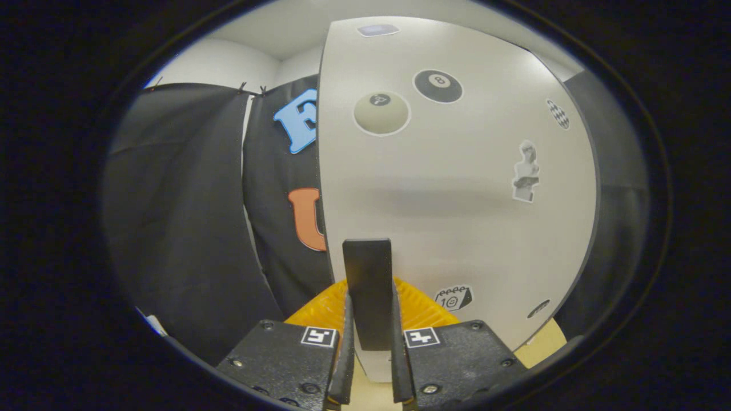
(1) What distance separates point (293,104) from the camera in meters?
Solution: around 0.815 metres
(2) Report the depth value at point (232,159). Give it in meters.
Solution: around 0.766 metres
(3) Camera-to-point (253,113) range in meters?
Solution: around 0.844 metres
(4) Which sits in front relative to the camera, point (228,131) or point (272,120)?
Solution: point (228,131)
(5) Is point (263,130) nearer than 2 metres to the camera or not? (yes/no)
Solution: yes
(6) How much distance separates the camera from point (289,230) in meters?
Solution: around 0.859 metres
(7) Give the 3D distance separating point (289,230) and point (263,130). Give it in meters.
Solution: around 0.700 metres
